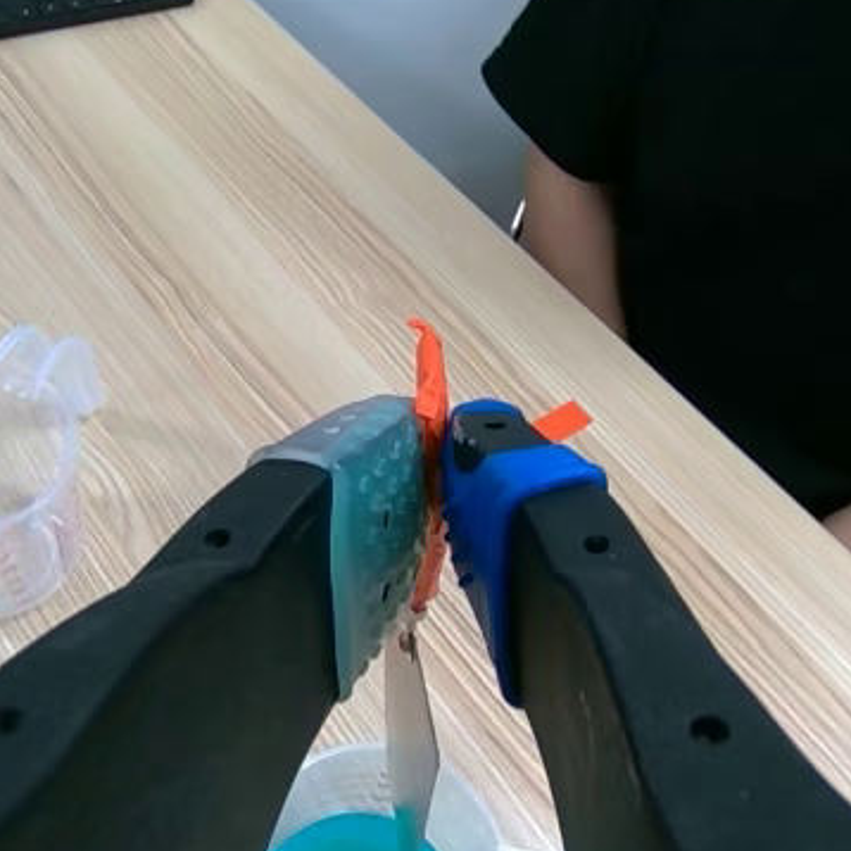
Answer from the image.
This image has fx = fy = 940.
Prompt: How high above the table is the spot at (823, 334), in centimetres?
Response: 1.7 cm

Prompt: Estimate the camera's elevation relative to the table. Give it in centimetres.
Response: 43.0 cm

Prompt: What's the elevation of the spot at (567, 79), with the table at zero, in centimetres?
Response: 7.9 cm

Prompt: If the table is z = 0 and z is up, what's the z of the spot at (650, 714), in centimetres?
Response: 36.6 cm

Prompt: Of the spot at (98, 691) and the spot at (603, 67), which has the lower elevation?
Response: The spot at (603, 67)

